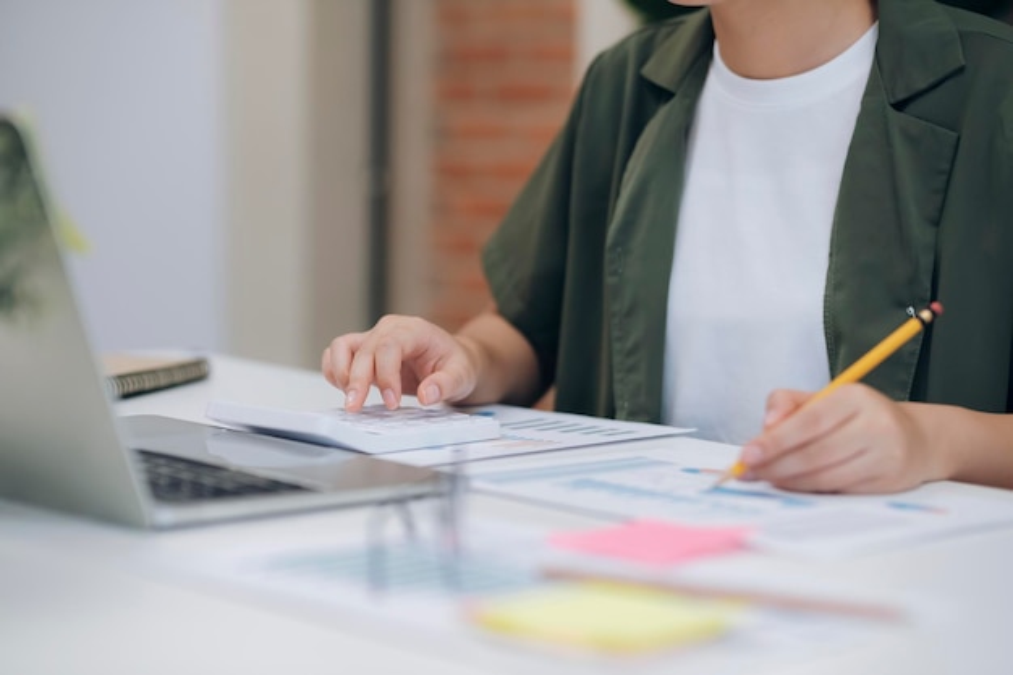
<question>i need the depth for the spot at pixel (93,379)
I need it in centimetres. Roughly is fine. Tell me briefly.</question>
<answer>Approximately 105 cm.</answer>
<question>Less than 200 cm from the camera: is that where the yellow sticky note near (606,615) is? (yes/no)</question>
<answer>Yes</answer>
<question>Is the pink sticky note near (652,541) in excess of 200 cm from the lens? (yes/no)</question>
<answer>No</answer>
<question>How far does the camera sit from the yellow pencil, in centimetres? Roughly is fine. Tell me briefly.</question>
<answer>125 cm, roughly.</answer>
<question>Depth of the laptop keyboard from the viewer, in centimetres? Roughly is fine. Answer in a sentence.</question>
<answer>I'd say 116 cm.</answer>
